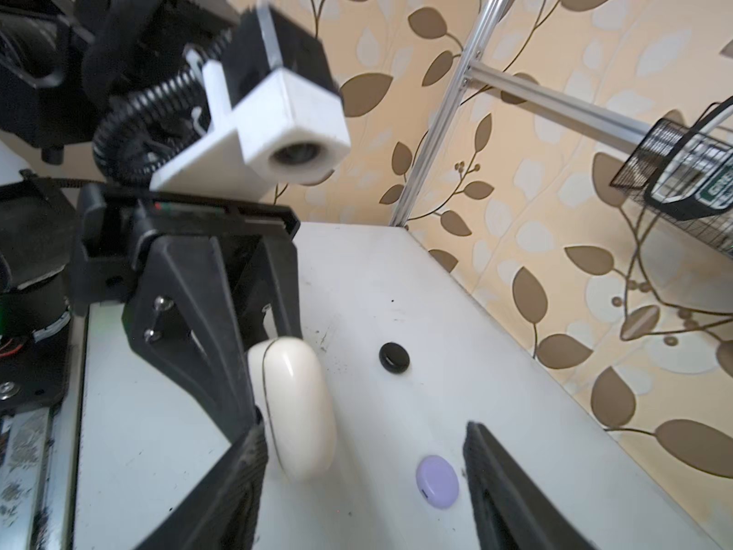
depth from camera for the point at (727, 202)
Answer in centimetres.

35.2 cm

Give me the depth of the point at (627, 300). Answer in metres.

0.552 m

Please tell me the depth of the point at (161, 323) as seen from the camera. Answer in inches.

5.4 in

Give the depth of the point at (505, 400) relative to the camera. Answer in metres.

0.522 m

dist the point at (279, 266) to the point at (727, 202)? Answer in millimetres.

505 mm

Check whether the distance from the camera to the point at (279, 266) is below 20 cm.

yes

